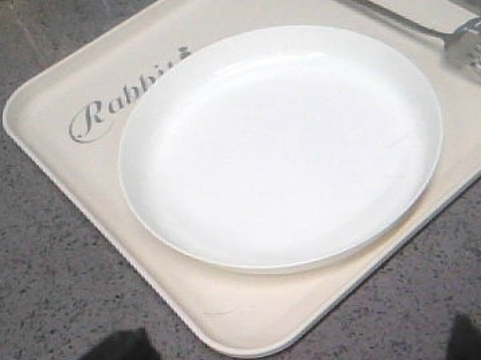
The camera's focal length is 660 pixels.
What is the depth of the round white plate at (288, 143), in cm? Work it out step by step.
Actual span ≈ 18.0 cm
Edges: (121, 149), (440, 149)
Span in pixels = 440 - 121 = 319 px
Distance = focal length * actual span / span in pixels = 660 * 18.0 / 319 = 37.2 cm
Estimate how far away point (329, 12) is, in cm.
45.9
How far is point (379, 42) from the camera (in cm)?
40.2
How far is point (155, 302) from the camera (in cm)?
34.1
